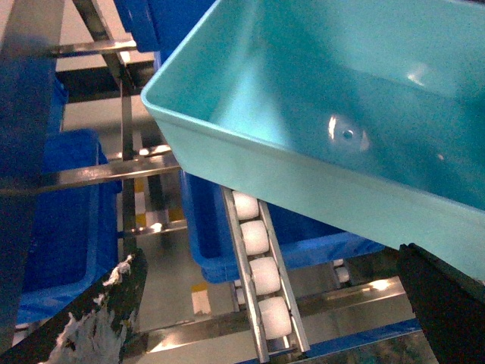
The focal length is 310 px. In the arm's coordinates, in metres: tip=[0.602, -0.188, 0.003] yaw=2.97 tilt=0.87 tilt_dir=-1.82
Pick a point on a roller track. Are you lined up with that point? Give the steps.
Roller track: at (261, 281)
Spot straight below the gripper: (247, 278)
Gap right in the image ~ 0.013 m
Gap up in the image ~ -0.003 m
Image right, in the arm's axes = (cos(yaw), sin(yaw)) = (cos(2.97), sin(2.97)) = (-0.985, 0.171)
Image up, in the arm's axes = (-sin(yaw), cos(yaw)) = (-0.171, -0.985)
Move = gap right * image right + gap up * image up = 0.013 * (-0.985, 0.171) + (-0.003) * (-0.171, -0.985) = (-0.012, 0.005) m
Goal = tip + move = (0.602, -0.188) + (-0.012, 0.005) = (0.590, -0.183) m
Length of the move = sqrt((-0.012)**2 + 0.005**2) = 0.013 m
Lined up (within 0.02 m)? 0.013 < 0.02, so yes
